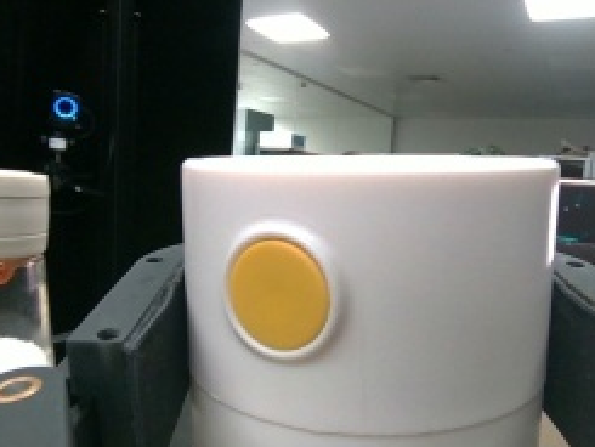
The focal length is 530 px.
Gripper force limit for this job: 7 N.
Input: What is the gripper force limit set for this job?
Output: 7 N.
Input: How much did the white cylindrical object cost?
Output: Can't tell from the photo.
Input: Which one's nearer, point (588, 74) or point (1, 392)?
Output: Point (1, 392) is the nearer one.
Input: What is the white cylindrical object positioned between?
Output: Two dark grey gripper fingers.
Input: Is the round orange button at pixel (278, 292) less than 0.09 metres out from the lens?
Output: Yes.
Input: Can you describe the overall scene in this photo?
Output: A large white cylindrical object with a round orange-yellow button sits between two dark grey gripper fingers. At the left edge is part of a clear jar with a white lid. Behind them are a black panel, a device with a glowing blue ring, and a room with bright ceiling lights.
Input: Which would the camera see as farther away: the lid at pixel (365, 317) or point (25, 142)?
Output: Point (25, 142) is further.
